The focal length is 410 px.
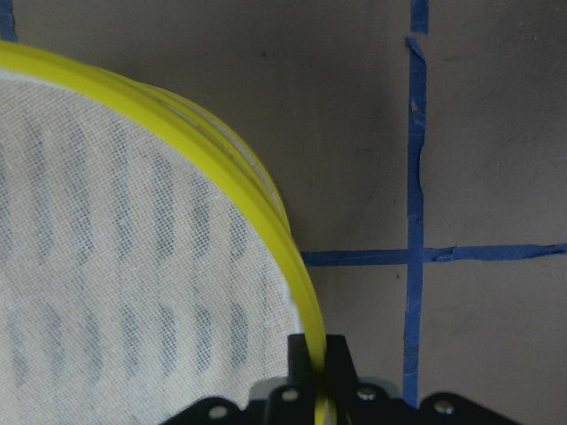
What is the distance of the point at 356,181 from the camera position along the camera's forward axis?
25.5 cm

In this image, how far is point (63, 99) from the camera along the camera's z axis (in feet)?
0.497

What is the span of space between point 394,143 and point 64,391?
0.216 m

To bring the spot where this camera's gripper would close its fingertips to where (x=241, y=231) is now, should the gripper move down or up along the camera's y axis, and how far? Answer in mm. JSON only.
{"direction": "up", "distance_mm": 50}

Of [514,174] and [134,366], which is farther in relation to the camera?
[514,174]

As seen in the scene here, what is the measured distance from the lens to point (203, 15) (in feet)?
0.784

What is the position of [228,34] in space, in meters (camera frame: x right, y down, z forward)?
(-0.033, -0.104, 0.241)

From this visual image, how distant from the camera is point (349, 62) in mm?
242

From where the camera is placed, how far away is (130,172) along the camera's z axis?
0.544 ft

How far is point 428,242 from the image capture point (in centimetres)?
26.1

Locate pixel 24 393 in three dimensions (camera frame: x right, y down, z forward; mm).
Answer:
(-117, 81, 184)

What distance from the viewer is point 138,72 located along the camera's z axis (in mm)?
246

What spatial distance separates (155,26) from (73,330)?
6.80 inches

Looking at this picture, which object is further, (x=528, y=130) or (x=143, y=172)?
(x=528, y=130)

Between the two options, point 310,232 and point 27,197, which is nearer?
point 27,197

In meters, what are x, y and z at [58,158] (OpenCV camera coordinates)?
(-0.090, -0.021, 0.163)

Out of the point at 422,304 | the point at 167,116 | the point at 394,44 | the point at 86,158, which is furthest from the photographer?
the point at 422,304

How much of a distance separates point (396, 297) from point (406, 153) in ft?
0.307

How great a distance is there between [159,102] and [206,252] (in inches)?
2.90

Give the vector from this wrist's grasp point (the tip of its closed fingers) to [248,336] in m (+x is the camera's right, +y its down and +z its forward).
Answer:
(-0.027, -0.005, 0.016)

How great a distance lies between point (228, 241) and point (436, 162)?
0.148 meters

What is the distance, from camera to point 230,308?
17.6 centimetres

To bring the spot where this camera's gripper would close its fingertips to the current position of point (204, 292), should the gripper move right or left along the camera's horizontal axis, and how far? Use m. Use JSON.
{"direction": "left", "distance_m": 0.046}

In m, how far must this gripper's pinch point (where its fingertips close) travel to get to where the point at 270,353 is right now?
0.022

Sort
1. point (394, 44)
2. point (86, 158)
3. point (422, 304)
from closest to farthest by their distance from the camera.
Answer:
1. point (86, 158)
2. point (394, 44)
3. point (422, 304)

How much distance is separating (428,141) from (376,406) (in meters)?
0.181

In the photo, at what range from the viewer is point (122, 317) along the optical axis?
0.587 feet
